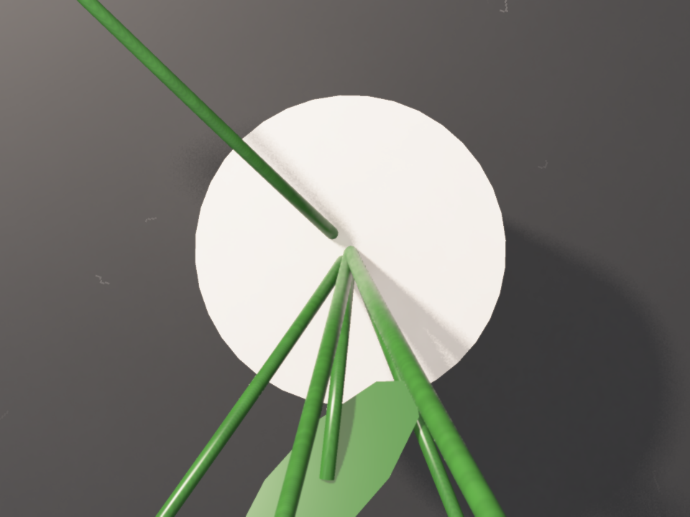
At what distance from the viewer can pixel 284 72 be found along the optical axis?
0.51 metres

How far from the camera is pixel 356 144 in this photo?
1.412ft

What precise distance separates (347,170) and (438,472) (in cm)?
10.2

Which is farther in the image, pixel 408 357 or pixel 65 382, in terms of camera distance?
pixel 65 382

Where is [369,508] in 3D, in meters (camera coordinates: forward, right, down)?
(0.518, 0.009, 0.090)

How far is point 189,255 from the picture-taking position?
515 millimetres

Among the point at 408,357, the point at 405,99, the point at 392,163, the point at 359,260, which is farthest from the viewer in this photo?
the point at 405,99

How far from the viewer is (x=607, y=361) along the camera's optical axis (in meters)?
0.52

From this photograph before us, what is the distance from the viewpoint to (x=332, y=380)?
37.7 centimetres

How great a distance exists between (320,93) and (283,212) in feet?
0.31

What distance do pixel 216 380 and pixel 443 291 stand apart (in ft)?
0.39

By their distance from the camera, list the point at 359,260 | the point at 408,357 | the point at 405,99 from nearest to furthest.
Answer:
the point at 408,357
the point at 359,260
the point at 405,99

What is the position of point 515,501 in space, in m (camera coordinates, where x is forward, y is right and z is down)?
(0.518, 0.062, 0.088)

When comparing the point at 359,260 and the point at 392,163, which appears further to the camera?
the point at 392,163

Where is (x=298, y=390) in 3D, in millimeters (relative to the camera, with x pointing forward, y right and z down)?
(432, -14, 40)

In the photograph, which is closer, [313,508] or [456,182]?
[313,508]

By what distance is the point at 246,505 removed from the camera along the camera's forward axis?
1.699ft

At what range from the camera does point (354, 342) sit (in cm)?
43.2

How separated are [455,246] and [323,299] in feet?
0.17

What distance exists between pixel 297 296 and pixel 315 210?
0.099 ft

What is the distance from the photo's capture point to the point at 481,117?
51.4 cm

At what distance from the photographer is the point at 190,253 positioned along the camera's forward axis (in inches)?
20.29
